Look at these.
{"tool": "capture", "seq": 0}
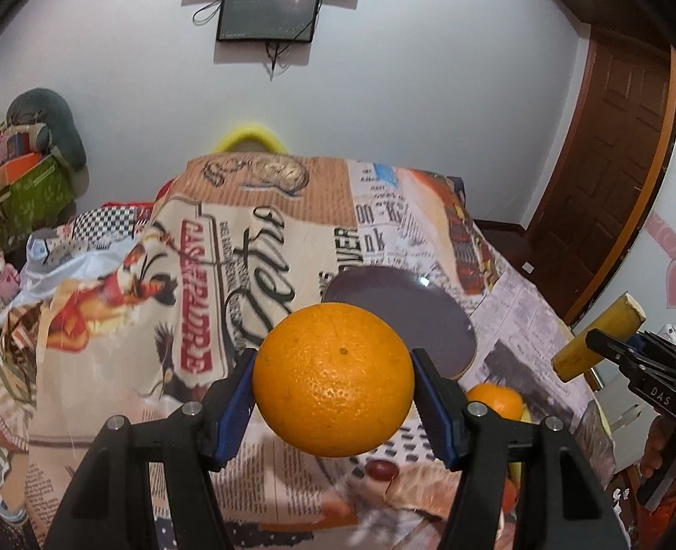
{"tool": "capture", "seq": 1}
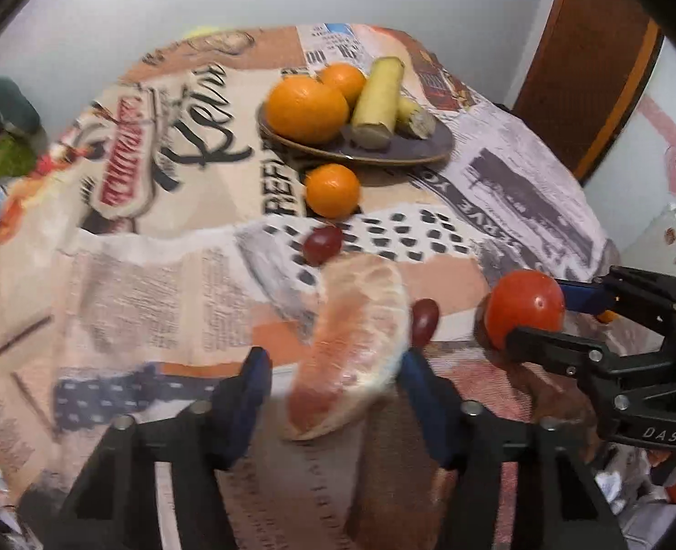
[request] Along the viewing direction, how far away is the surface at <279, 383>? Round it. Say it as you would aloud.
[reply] Twelve centimetres
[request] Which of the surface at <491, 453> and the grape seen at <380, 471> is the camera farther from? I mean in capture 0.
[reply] The grape seen at <380, 471>
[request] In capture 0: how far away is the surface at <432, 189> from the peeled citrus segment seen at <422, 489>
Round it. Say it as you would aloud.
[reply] Fifty-eight centimetres
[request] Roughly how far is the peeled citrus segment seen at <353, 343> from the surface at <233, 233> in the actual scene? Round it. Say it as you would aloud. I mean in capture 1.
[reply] Eleven centimetres
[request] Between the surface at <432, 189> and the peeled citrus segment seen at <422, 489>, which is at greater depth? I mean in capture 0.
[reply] The surface at <432, 189>
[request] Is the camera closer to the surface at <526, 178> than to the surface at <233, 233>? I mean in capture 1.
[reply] No
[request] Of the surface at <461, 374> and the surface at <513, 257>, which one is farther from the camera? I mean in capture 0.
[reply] The surface at <513, 257>
